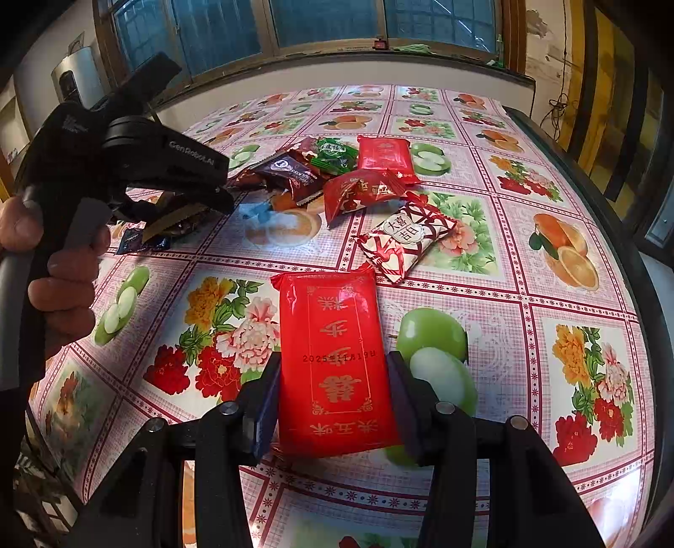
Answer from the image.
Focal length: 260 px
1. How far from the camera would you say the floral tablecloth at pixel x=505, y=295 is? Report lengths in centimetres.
13.7 centimetres.
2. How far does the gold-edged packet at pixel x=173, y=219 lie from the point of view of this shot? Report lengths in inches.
7.2 inches.
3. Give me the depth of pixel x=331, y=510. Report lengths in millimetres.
81 millimetres.
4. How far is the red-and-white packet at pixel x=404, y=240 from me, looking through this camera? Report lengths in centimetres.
15.9 centimetres.
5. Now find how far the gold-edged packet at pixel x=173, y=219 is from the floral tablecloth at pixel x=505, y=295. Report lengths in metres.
0.257 metres.
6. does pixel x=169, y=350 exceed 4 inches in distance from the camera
Yes.
